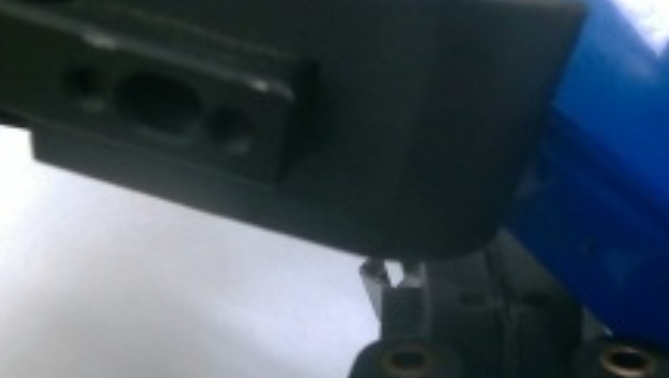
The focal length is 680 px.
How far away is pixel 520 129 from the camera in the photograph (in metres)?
0.045

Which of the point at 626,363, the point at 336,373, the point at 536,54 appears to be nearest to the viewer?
the point at 536,54

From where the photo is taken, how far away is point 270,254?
191 millimetres

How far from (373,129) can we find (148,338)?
153mm

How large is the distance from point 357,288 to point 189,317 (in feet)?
0.152

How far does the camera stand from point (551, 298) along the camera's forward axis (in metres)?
0.088

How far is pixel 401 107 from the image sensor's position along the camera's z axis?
4.3 centimetres

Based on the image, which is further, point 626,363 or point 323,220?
point 626,363

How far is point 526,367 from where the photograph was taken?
3.37 inches

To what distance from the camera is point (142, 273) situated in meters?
0.203

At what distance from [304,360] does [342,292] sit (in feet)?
0.068

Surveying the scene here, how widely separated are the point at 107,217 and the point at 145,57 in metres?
0.199

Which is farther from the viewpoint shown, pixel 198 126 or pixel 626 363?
pixel 626 363

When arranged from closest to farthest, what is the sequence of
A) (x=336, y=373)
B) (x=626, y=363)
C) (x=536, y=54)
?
1. (x=536, y=54)
2. (x=626, y=363)
3. (x=336, y=373)

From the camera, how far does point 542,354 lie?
8.6 centimetres

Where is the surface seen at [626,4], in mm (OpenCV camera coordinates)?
(32, -20, 72)

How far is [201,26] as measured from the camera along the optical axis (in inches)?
1.72

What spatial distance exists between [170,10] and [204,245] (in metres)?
0.165

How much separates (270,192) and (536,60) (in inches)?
0.78

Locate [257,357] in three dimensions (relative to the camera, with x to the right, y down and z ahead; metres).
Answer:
(-0.018, 0.041, 0.165)

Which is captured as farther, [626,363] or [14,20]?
[626,363]

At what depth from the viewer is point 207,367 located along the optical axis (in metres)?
0.168

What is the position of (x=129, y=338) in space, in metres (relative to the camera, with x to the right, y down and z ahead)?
(-0.053, 0.039, 0.184)
